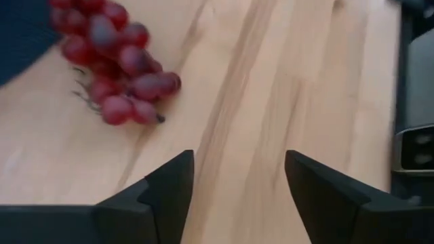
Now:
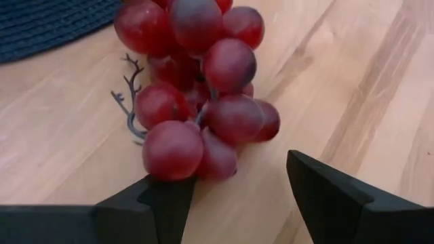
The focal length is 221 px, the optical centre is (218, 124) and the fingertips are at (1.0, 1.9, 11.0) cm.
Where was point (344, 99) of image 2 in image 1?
[227, 58]
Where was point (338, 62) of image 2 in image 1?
[219, 32]
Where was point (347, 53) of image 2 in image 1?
[225, 24]
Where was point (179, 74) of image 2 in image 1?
[109, 71]
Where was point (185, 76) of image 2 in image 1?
[113, 71]
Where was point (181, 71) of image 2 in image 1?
[110, 67]
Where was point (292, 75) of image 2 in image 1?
[190, 48]
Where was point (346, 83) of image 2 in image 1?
[227, 45]
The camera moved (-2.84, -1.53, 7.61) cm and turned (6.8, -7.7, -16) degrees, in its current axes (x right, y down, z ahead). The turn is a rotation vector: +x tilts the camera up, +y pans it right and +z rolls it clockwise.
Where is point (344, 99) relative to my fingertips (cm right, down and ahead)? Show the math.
Match in image 1: (227, 58)
Lens distortion: small
With the camera's turn undone = (227, 58) rotated by (-6.8, 7.7, 16) degrees = (270, 93)
Parallax in x = 270 - 344 = -74 px
Pixels from centre = 270 - 218 = 52 px
Depth = (focal length * move right - pixels from centre * move ahead) / parallax = (221 * (-2.84) - 52 * 7.61) / (-74) = (-627.64 - 395.72) / (-74) = -1023.36 / (-74) = 13.8 cm
Right of the camera = (x - centre x) * depth / focal length = (344 - 218) * 13.8 / 221 = 7.9 cm
Down from the camera = (y - centre y) * depth / focal length = (99 - 124) * 13.8 / 221 = -1.6 cm
From the fingertips = (right, down, depth) - fingertips = (7.9, -1.6, 13.8) - (1.0, 1.9, 11.0) = (6.9, -3.5, 2.8) cm
Between the fingers? no
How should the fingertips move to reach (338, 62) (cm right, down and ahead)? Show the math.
Match in image 1: (219, 32)
Lens distortion: small
With the camera's turn undone = (219, 32) rotated by (-6.8, 7.7, 16) degrees = (269, 68)
Parallax in x = 269 - 338 = -69 px
Pixels from centre = 269 - 218 = 51 px
Depth = (focal length * move right - pixels from centre * move ahead) / parallax = (221 * (-2.84) - 51 * 7.61) / (-69) = (-627.64 - 388.11) / (-69) = -1015.75 / (-69) = 14.7 cm
Right of the camera = (x - centre x) * depth / focal length = (338 - 218) * 14.7 / 221 = 8.0 cm
Down from the camera = (y - centre y) * depth / focal length = (62 - 124) * 14.7 / 221 = -4.1 cm
From the fingertips = (right, down, depth) - fingertips = (8.0, -4.1, 14.7) - (1.0, 1.9, 11.0) = (7.0, -6.0, 3.7) cm
Between the fingers? no
